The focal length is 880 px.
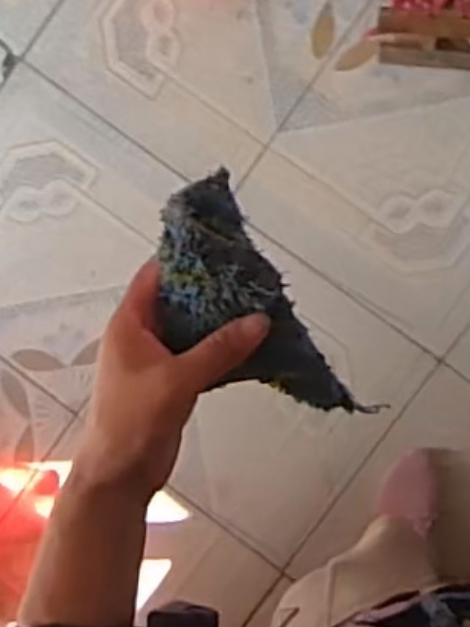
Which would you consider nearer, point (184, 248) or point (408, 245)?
point (184, 248)

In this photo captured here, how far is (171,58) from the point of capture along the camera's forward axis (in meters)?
1.334

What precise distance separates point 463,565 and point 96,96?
2.856 feet

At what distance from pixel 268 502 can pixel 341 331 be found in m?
0.282

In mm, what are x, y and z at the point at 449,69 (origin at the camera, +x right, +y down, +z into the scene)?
(311, -354, 1270)

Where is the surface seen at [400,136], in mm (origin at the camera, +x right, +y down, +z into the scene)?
(246, -262, 1299)

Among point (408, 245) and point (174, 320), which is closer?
point (174, 320)

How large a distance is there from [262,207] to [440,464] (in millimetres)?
453

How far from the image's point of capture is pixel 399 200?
129.2 centimetres

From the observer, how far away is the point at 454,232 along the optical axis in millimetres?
1272

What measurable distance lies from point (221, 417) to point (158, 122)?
0.457 metres

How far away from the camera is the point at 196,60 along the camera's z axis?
4.367 ft

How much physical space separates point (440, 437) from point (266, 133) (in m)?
0.515

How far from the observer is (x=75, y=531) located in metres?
0.426

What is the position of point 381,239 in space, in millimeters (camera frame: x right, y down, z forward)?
(215, -108, 1288)

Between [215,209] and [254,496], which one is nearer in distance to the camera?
[215,209]

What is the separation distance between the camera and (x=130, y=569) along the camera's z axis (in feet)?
1.474

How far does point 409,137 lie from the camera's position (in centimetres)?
129.7

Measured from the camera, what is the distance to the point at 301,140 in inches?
51.67

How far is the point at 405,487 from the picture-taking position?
126.7 cm

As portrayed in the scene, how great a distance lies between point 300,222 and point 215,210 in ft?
2.771
